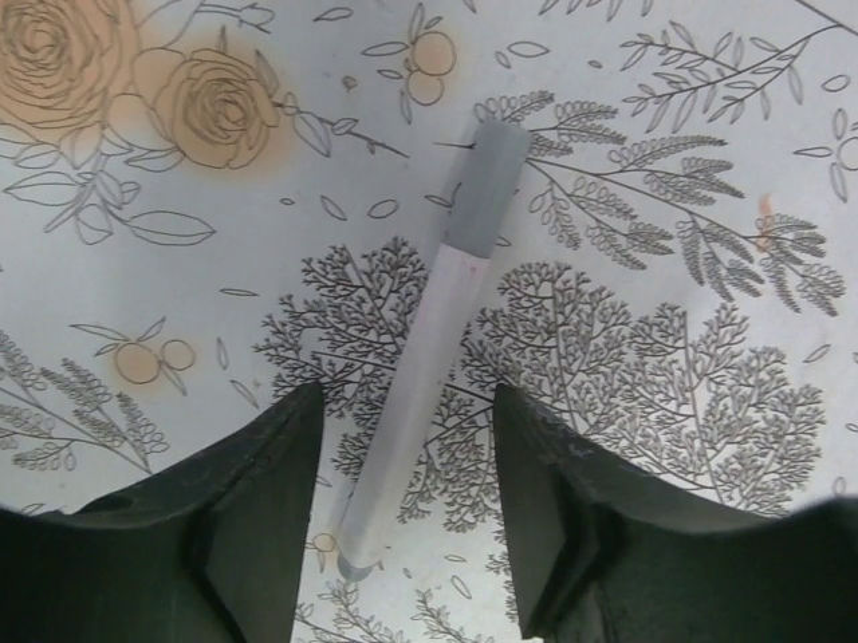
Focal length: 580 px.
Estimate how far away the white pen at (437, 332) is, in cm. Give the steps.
Physical span ≈ 13.0 cm
Edge pixels: (351, 580), (510, 125)
Span in pixels = √((510 − 351)² + (580 − 125)²) = 482 px
Depth = focal length × physical span ÷ span in pixels = 580 × 13.0 ÷ 482 = 15.6 cm
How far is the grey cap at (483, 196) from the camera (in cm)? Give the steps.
Physical span ≈ 3.2 cm
Edge pixels: (464, 251), (508, 124)
Span in pixels = √((508 − 464)² + (251 − 124)²) = 134 px
Depth = focal length × physical span ÷ span in pixels = 580 × 3.2 ÷ 134 = 13.9 cm
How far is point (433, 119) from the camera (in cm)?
13.6
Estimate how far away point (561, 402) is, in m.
0.15
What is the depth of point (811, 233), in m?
0.14
